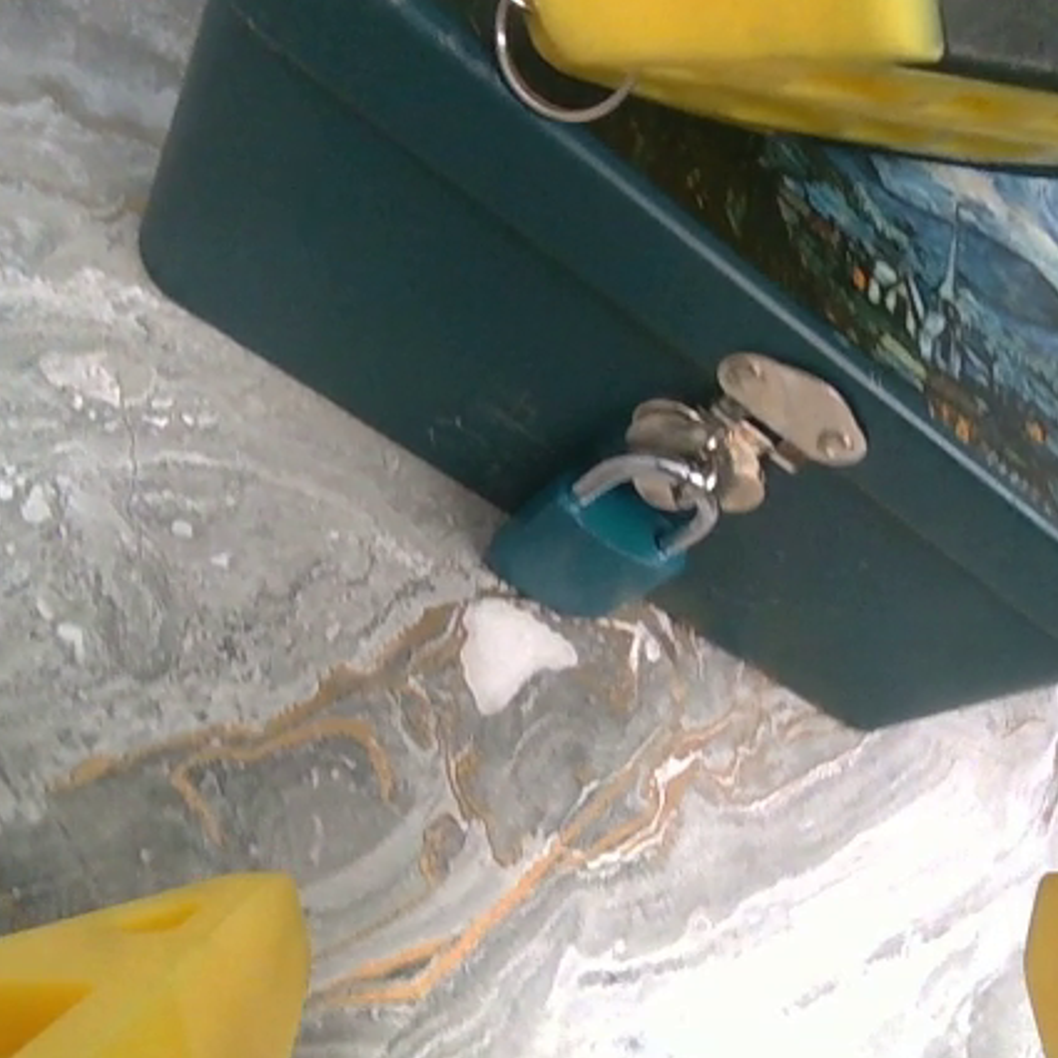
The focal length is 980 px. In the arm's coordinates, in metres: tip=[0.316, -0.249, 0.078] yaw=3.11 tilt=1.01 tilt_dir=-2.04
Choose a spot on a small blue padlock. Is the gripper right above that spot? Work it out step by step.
Small blue padlock: pixel (586, 548)
Where the gripper would land: (422, 956)
Gap right in the image ≈ 0.013 m
Gap up in the image ≈ 0.059 m
Image right, in the arm's axes = (cos(yaw), sin(yaw)) = (cos(3.11), sin(3.11)) = (-1.000, 0.032)
Image up, in the arm's axes = (-sin(yaw), cos(yaw)) = (-0.032, -1.000)
Move = gap right · image right + gap up · image up = 0.013 · (-1.000, 0.032) + 0.059 · (-0.032, -1.000) = (-0.015, -0.059) m
Goal = tip + move = (0.316, -0.249) + (-0.015, -0.059) = (0.301, -0.308) m
Distance to move = √((-0.015)² + (-0.059)²) = 0.061 m
Lined up (within 0.02 m)? 0.061 ≥ 0.02, so no
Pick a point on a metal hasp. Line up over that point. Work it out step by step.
Metal hasp: pixel (780, 416)
Where the gripper would land: (422, 956)
Gap right in the image ≈ 0.018 m
Gap up in the image ≈ 0.064 m
Image right, in the arm's axes = (cos(yaw), sin(yaw)) = (cos(3.11), sin(3.11)) = (-1.000, 0.032)
Image up, in the arm's axes = (-sin(yaw), cos(yaw)) = (-0.032, -1.000)
Move = gap right · image right + gap up · image up = 0.018 · (-1.000, 0.032) + 0.064 · (-0.032, -1.000) = (-0.020, -0.063) m
Goal = tip + move = (0.316, -0.249) + (-0.020, -0.063) = (0.296, -0.312) m
Distance to move = √((-0.020)² + (-0.063)²) = 0.066 m
Lined up to begin with (within 0.02 m)? 0.066 ≥ 0.02, so no
